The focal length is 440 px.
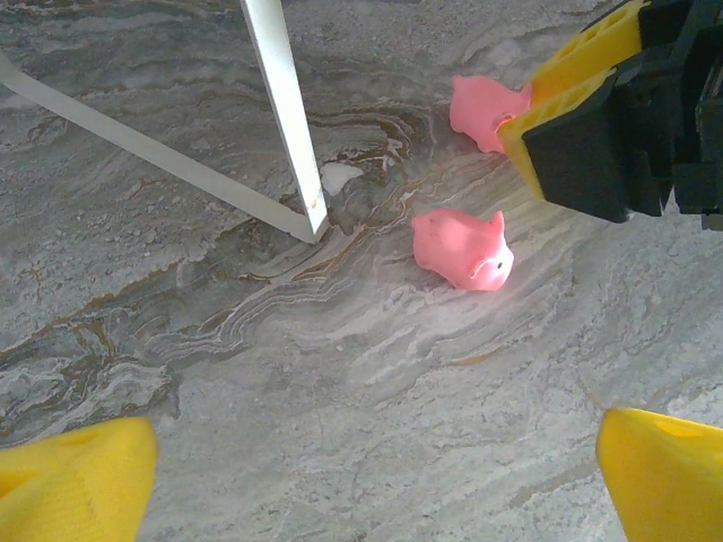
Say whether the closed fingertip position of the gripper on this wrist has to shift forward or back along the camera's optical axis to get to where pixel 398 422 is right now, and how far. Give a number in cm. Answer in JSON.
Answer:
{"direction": "forward", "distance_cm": 9.1}

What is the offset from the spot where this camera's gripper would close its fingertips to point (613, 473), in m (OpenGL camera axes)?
(0.049, -0.006, 0.004)

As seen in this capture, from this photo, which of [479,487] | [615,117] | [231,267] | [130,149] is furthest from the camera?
[130,149]

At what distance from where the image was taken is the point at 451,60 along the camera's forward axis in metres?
0.26

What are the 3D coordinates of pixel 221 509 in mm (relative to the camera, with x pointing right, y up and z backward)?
(-56, -93, -171)

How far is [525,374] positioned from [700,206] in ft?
0.30

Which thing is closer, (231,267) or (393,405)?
(393,405)

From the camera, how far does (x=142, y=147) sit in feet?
0.76

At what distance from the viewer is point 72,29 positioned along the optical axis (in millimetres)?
266

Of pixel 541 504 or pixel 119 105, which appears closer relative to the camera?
pixel 541 504

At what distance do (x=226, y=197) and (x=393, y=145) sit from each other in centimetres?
9.1

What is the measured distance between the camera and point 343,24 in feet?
0.89

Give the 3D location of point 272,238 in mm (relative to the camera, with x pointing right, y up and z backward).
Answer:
(-46, 16, -215)

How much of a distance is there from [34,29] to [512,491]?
360 mm

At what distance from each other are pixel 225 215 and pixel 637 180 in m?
0.18

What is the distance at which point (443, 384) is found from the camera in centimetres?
19.1

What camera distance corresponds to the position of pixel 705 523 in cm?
6.7

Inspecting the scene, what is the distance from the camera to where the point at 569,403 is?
18.9cm

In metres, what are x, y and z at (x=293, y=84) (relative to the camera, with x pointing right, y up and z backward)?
(-0.021, 0.054, -0.127)

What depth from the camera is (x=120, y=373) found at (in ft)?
0.62

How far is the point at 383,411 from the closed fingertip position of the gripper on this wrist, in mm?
96

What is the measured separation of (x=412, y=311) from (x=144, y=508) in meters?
0.14

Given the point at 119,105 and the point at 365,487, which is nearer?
the point at 365,487

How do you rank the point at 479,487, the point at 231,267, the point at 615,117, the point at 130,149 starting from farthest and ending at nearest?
the point at 130,149, the point at 231,267, the point at 479,487, the point at 615,117

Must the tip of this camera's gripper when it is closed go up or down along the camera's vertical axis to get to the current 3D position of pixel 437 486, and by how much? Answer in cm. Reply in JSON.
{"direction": "down", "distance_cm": 5.0}

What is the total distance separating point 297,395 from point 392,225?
0.09 m

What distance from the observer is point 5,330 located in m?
0.20
